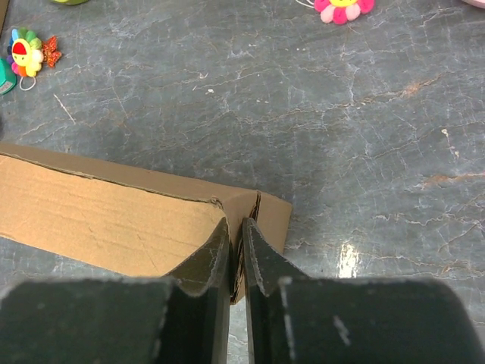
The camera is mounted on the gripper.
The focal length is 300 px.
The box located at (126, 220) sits 6.8 centimeters from the gripper's fingertips.
